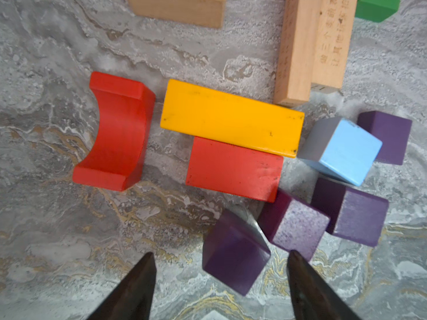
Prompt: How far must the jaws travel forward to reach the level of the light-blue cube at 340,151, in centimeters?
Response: 4.0 centimeters

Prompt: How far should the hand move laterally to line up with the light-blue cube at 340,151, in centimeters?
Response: 7.0 centimeters to the right

